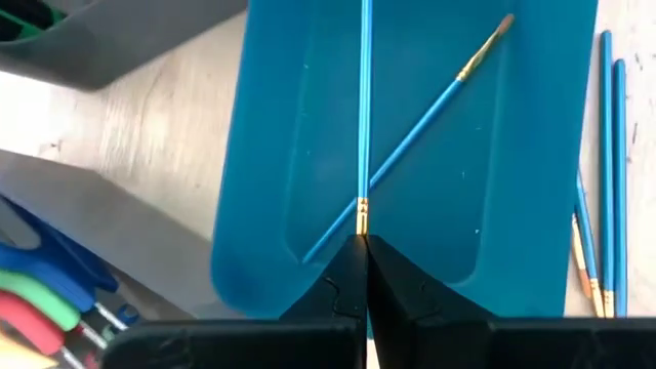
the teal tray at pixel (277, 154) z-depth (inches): 7.0
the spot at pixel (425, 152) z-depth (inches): 7.2
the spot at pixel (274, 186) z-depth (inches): 7.1
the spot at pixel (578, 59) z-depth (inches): 4.8
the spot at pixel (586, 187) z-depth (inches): 6.7
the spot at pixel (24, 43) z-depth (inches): 6.2
